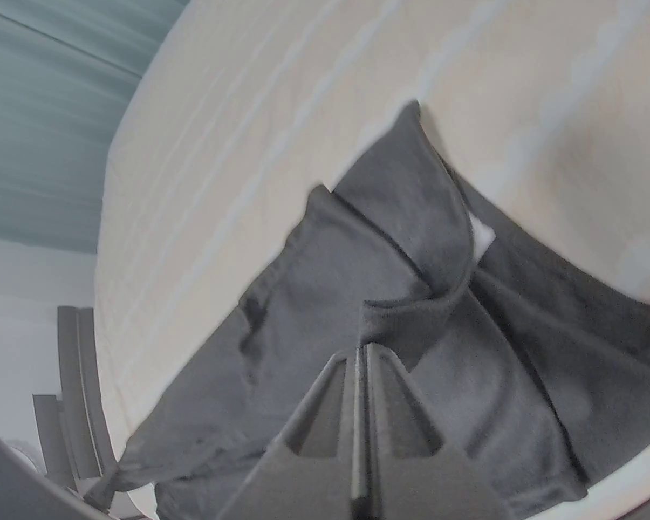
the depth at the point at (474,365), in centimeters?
11.9 cm

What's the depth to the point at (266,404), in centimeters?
21.7 cm

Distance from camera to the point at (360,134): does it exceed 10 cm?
Yes

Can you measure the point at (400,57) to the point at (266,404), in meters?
0.279 m

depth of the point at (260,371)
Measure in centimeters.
22.4 cm

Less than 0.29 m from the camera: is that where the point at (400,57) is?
Yes

